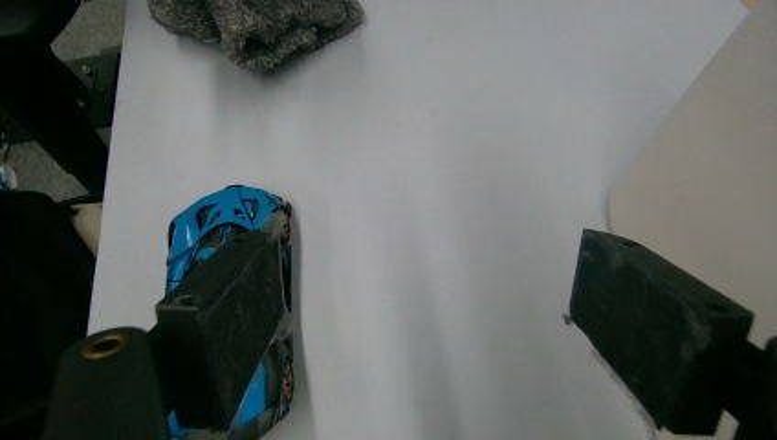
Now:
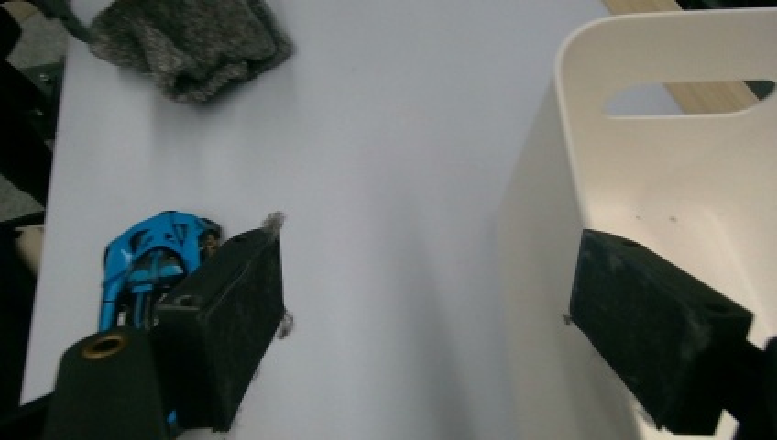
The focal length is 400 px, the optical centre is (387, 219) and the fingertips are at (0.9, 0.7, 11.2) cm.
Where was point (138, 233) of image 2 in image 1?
[204, 208]
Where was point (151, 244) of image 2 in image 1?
[218, 220]
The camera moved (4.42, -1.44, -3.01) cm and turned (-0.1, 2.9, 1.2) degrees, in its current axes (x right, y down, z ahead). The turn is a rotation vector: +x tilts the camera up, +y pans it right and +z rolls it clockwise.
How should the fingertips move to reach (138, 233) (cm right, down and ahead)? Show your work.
Match in image 1: (204, 208)
Lens distortion: small
With the camera's turn undone = (204, 208) rotated by (0.1, -2.9, -1.2) degrees = (179, 211)
Parallax in x = 179 - 138 = 41 px
Pixels from centre = 179 - 387 = -208 px
Depth = (focal length × move right - pixels from centre × move ahead) / parallax = (400 × 4.42 - (-208) × (-3.01)) / 41 = (1768 - 626.08) / 41 = 1141.92 / 41 = 27.9 cm
Right of the camera ≈ -17.6 cm
Down from the camera ≈ 1.0 cm
From the fingertips = (right, down, depth) - fingertips = (-17.6, 1.0, 27.9) - (0.9, 0.7, 11.2) = (-18.5, 0.3, 16.7) cm
Between the fingers? no
